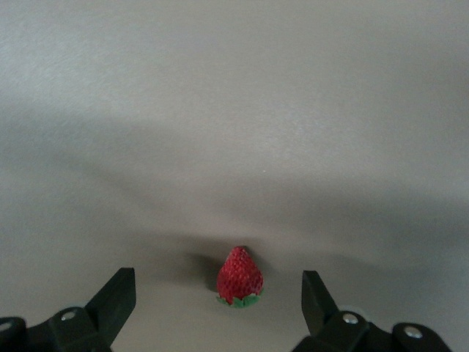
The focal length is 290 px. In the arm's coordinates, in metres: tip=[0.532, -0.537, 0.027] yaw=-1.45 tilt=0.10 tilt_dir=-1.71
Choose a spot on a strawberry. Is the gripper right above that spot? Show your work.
Strawberry: pixel (239, 280)
Spot straight below the gripper: (217, 271)
Gap right in the picture ≈ 0.014 m
Gap up in the picture ≈ -0.003 m
Picture right, in the arm's axes = (cos(yaw), sin(yaw)) = (cos(-1.45), sin(-1.45)) = (0.121, -0.993)
Picture up, in the arm's axes = (-sin(yaw), cos(yaw)) = (0.993, 0.121)
Move = gap right × picture right + gap up × picture up = 0.014 × (0.121, -0.993) + (-0.003) × (0.993, 0.121) = (-0.001, -0.014) m
New position = tip + move = (0.532, -0.537) + (-0.001, -0.014) = (0.531, -0.551) m
Length of the move = √((-0.001)² + (-0.014)²) = 0.014 m
Lined up (within 0.02 m)? 0.014 < 0.02, so yes
